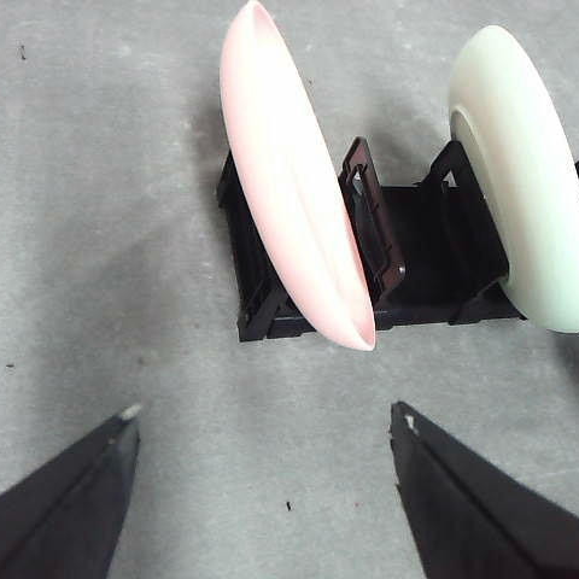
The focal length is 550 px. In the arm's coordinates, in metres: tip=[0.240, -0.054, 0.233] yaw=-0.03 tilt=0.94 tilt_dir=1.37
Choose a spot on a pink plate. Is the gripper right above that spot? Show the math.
Pink plate: at (282, 159)
Where the gripper would land: (180, 546)
Error right in the image ≈ 0.018 m
Error up in the image ≈ 0.131 m
Image right, in the arm's axes = (cos(yaw), sin(yaw)) = (cos(-0.03), sin(-0.03)) = (1.000, -0.030)
Image up, in the arm's axes = (-sin(yaw), cos(yaw)) = (0.030, 1.000)
Move = error right * image right + error up * image up = 0.018 * (1.000, -0.030) + 0.131 * (0.030, 1.000) = (0.022, 0.130) m
Goal = tip + move = (0.240, -0.054) + (0.022, 0.130) = (0.262, 0.076) m
Length of the move = sqrt(0.022^2 + 0.130^2) = 0.132 m
Lined up (within 0.02 m)? 0.132 >= 0.02, so no
